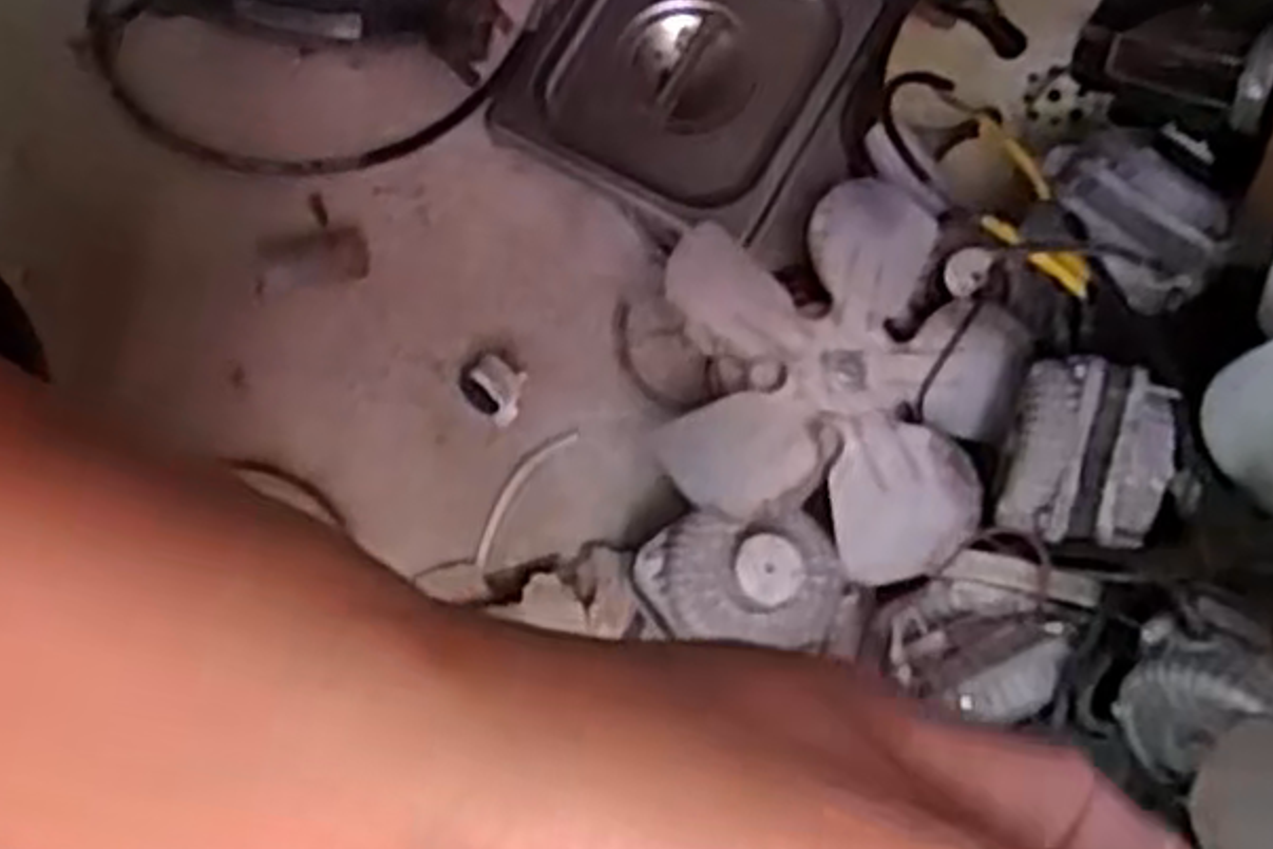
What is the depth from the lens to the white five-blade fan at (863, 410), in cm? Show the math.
Opposite edges: (861, 179), (861, 589)
Physical size parallel to the image plane ≈ 18.9 cm
Size in the image = 589 − 179 = 410 px
Focal length ≈ 1470 px
Distance from the camera = focal length × physical size ÷ size in the image = 1470 × 18.9 ÷ 410 = 67.8 cm
